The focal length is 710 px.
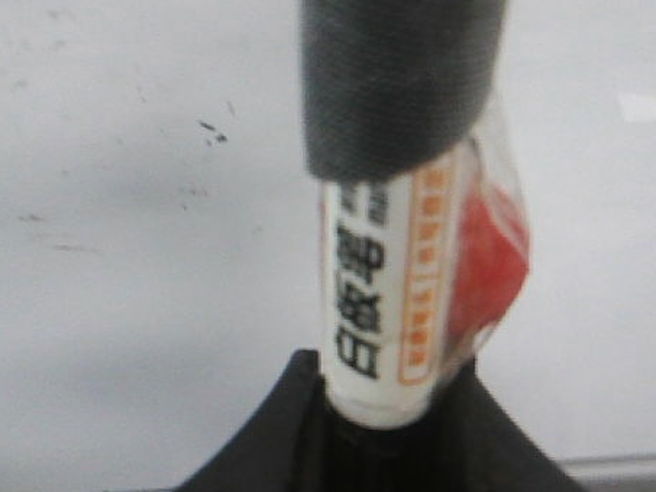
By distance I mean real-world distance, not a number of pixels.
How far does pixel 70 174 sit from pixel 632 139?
0.14m

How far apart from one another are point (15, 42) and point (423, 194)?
0.427 ft

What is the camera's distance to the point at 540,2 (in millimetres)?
153

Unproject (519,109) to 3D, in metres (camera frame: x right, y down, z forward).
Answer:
(0.047, -0.034, 0.171)

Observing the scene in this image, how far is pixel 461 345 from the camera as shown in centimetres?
9.6

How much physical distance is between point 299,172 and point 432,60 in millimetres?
124

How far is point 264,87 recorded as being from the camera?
0.17 meters

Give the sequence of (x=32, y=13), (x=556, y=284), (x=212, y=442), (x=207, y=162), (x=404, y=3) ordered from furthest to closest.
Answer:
(x=212, y=442) → (x=556, y=284) → (x=207, y=162) → (x=32, y=13) → (x=404, y=3)

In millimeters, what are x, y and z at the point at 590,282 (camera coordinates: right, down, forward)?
(80, 11, 211)

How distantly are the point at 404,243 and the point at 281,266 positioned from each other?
0.458 ft

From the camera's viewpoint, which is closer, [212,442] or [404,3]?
[404,3]

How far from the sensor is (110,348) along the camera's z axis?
24.5 centimetres

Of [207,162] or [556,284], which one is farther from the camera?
[556,284]

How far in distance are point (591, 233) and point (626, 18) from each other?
0.07 meters

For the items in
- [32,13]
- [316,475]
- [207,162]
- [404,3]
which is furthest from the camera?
[207,162]

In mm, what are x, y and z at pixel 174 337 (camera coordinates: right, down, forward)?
(-50, 30, 239)

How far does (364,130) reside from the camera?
0.222 feet

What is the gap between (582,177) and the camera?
0.605ft

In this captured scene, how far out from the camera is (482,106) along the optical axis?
7.1cm

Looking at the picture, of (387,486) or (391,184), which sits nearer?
(391,184)

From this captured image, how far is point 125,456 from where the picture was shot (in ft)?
0.98

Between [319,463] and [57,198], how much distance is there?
0.13m

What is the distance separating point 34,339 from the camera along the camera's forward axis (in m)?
0.24
